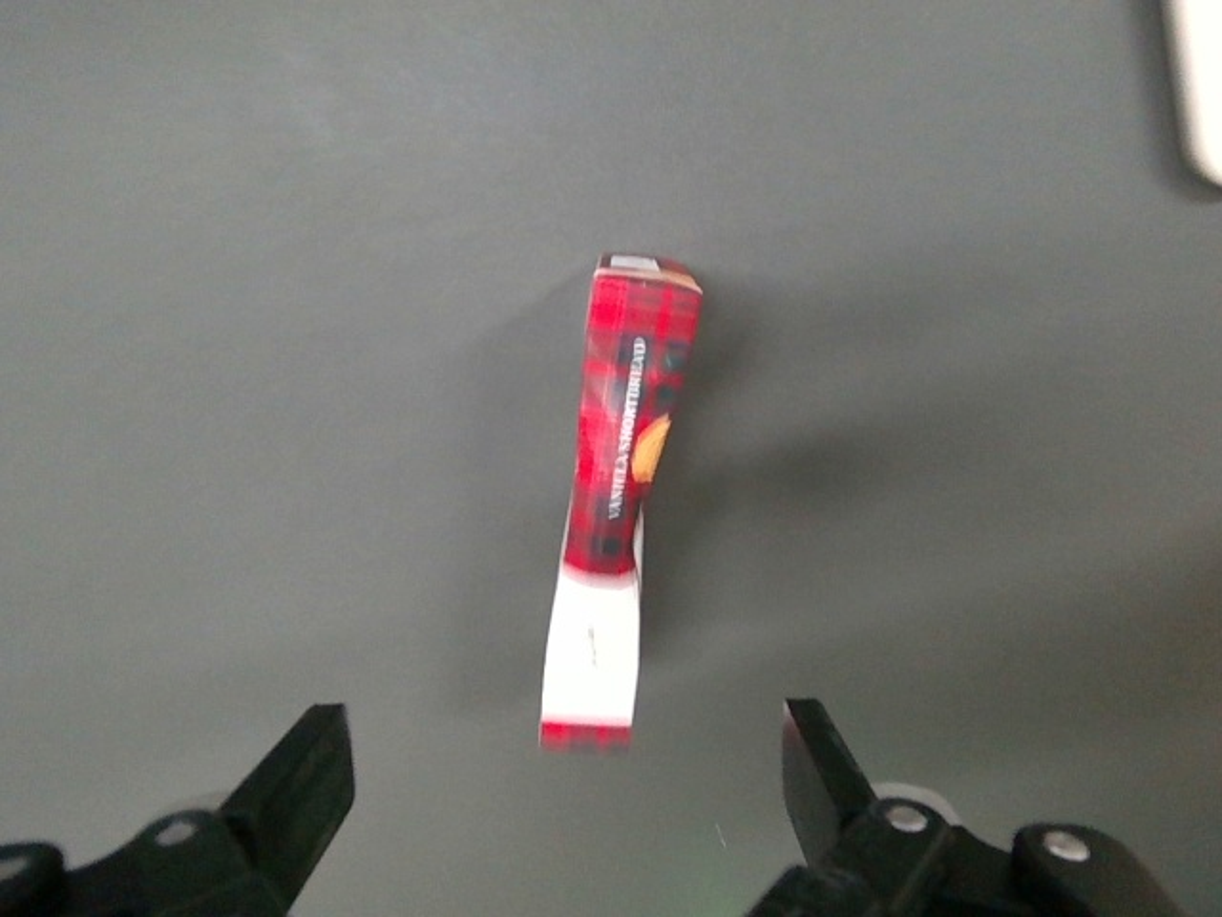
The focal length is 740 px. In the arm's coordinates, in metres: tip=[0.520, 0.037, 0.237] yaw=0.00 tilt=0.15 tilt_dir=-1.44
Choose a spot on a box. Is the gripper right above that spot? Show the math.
Box: at (623, 486)
Where the gripper would land: (577, 485)
Offset right in the picture: about 0.019 m
Offset up in the picture: about 0.002 m
Picture right, in the arm's axes = (cos(yaw), sin(yaw)) = (cos(0.00), sin(0.00)) = (1.000, 0.000)
Picture up, in the arm's axes = (-sin(yaw), cos(yaw)) = (0.000, 1.000)
Move = offset right * picture right + offset up * picture up = 0.019 * (1.000, 0.000) + 0.002 * (0.000, 1.000) = (0.019, 0.002) m
Target = tip + move = (0.520, 0.037) + (0.019, 0.002) = (0.539, 0.039) m
Distance to move = sqrt(0.019^2 + 0.002^2) = 0.019 m
Lined up (within 0.02 m)? 0.019 < 0.02, so yes
